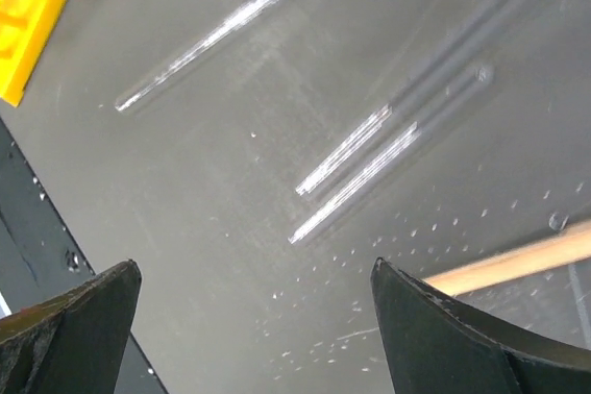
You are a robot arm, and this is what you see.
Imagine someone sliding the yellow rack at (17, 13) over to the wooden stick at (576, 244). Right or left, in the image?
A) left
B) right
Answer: B
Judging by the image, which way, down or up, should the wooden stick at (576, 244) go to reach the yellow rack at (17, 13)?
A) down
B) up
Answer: B
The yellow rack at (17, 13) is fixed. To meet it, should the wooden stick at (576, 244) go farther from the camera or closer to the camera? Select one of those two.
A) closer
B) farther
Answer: B
